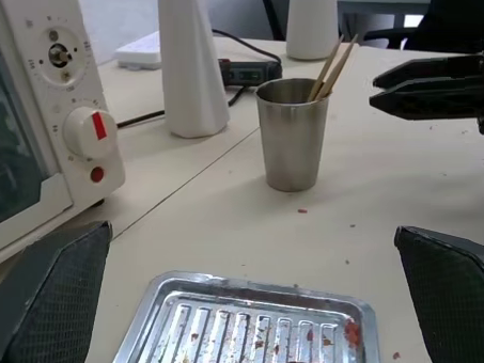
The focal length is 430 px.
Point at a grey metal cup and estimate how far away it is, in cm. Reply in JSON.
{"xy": [291, 121], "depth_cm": 34.7}
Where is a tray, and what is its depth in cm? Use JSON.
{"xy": [198, 318], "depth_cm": 26.7}
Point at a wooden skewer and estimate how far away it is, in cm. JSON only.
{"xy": [312, 93], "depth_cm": 36.6}
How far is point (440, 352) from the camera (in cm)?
8.3
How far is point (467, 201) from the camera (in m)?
0.345
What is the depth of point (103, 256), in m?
0.096
